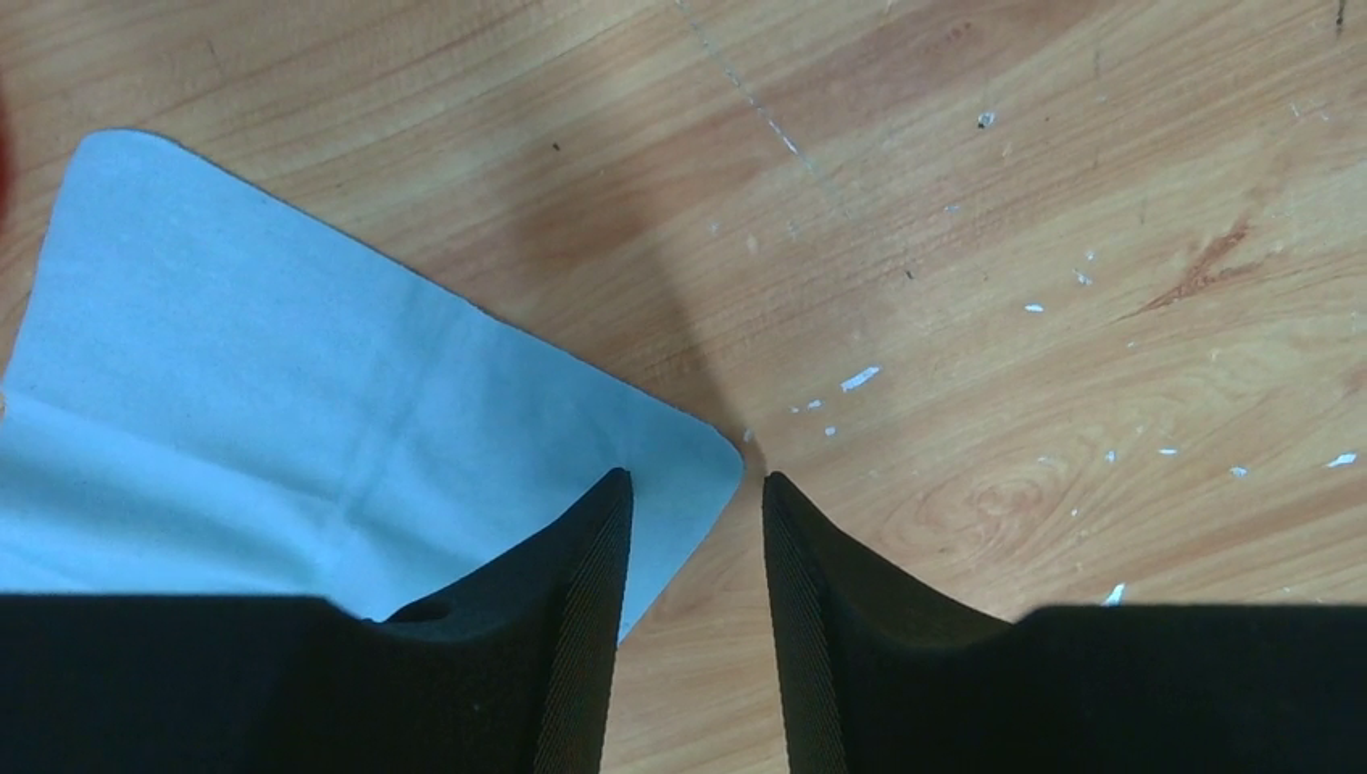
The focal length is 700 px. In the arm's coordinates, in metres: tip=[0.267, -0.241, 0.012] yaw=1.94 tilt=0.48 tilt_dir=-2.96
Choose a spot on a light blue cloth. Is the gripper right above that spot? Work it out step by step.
Light blue cloth: pixel (292, 431)
Going straight down, the gripper lands at: (691, 472)
Gap right in the picture ~ -0.081 m
Gap up in the picture ~ 0.012 m
Picture right, in the arm's axes = (cos(yaw), sin(yaw)) = (cos(1.94), sin(1.94)) = (-0.361, 0.933)
Picture up, in the arm's axes = (-sin(yaw), cos(yaw)) = (-0.933, -0.361)
Move = gap right * picture right + gap up * picture up = -0.081 * (-0.361, 0.933) + 0.012 * (-0.933, -0.361) = (0.018, -0.080) m
Target = tip + move = (0.267, -0.241) + (0.018, -0.080) = (0.285, -0.321) m
Distance to move = sqrt(0.018**2 + (-0.080)**2) = 0.082 m
Lined up (within 0.02 m)? 0.082 >= 0.02, so no
